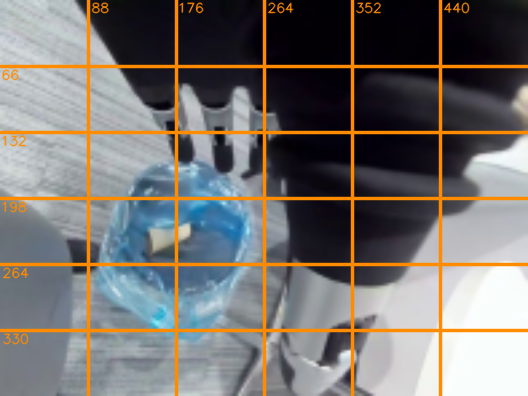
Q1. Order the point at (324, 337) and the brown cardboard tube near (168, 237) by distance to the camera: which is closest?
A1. point at (324, 337)

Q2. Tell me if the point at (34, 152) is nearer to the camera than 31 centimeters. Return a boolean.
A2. False

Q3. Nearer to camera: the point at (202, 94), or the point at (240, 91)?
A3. point at (202, 94)

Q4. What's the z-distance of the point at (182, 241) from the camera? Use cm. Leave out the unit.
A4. 55.8

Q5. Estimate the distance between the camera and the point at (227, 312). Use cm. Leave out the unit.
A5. 70.4

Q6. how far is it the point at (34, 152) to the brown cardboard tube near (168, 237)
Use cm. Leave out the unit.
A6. 30.2

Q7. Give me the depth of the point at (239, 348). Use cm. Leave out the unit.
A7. 73.0

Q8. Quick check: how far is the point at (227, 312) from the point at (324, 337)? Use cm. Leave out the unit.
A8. 69.5

